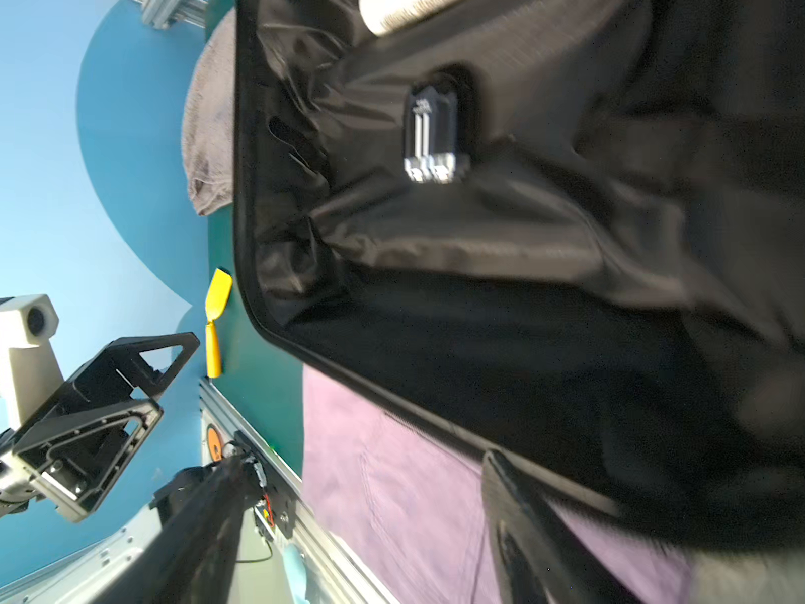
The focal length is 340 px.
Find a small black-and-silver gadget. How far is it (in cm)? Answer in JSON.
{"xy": [431, 136], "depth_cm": 24.6}
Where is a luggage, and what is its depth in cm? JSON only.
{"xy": [549, 250], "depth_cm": 20.3}
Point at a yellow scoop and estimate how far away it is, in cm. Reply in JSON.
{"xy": [217, 313], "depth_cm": 65.2}
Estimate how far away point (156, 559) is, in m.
0.062
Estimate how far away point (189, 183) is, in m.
0.627
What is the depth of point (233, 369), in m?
0.629
